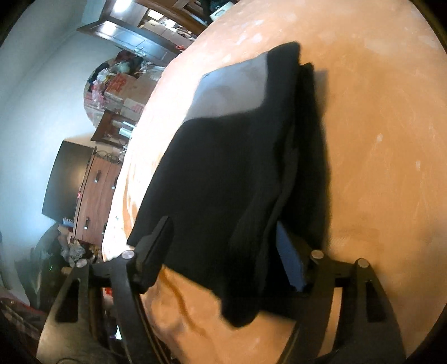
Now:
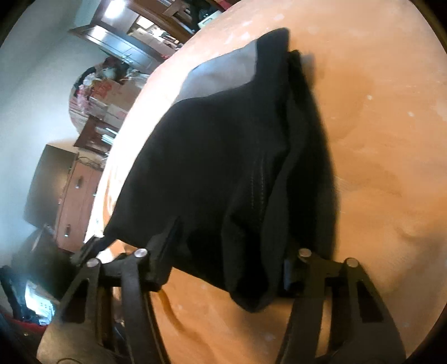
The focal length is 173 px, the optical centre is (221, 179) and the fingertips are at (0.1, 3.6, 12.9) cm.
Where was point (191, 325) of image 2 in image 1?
[200, 323]
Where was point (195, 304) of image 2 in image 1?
[205, 306]
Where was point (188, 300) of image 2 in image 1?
[199, 303]
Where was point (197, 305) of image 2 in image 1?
[207, 307]
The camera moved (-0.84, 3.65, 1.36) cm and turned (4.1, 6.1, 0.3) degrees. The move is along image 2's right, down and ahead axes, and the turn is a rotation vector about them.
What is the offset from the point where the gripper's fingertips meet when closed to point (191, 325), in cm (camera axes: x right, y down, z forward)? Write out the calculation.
In image 1: (200, 323)
Lens distortion: too large to triangulate
Depth ~ 11.0 cm
Right of the camera ~ -2.6 cm
Down from the camera ~ 12.8 cm
Offset = (right, down, depth) - fingertips = (-2.6, 12.8, 11.0) - (0.1, 3.6, 12.9) = (-2.7, 9.2, -1.9) cm
Would closing now pinch that exact spot? no
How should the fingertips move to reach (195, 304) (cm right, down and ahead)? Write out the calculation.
In image 1: (205, 306)
Lens distortion: too large to triangulate
Depth ~ 12.0 cm
Right of the camera ~ -2.2 cm
Down from the camera ~ 10.7 cm
Offset = (right, down, depth) - fingertips = (-2.2, 10.7, 12.0) - (0.1, 3.6, 12.9) = (-2.3, 7.1, -0.9) cm
Would closing now pinch that exact spot? no
